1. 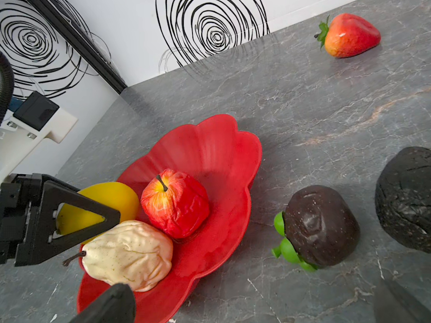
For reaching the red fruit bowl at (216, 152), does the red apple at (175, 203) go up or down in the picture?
Up.
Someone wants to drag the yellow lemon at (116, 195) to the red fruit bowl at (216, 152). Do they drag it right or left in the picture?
Right.
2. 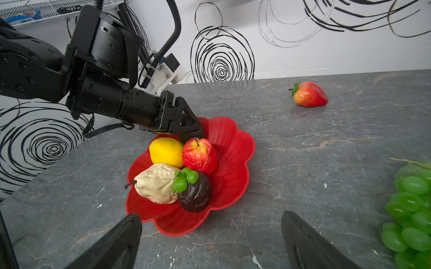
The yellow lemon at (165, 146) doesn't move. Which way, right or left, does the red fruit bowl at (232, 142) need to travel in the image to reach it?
Left.
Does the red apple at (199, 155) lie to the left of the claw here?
Yes.
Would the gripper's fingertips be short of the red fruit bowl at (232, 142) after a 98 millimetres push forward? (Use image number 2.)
Yes.
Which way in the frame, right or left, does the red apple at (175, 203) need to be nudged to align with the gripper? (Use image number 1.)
Right.
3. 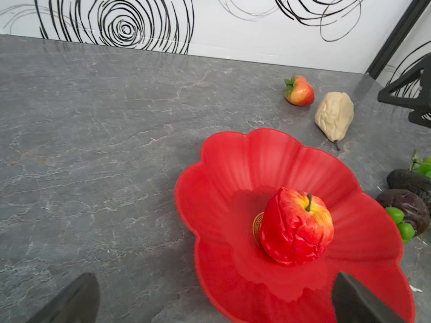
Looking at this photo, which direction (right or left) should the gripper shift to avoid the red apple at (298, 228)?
Left.
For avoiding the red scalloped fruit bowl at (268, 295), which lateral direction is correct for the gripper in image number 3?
Left.
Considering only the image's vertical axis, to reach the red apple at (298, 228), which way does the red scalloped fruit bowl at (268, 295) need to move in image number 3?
Up.
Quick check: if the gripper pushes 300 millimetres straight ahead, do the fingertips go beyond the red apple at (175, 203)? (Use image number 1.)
Yes.
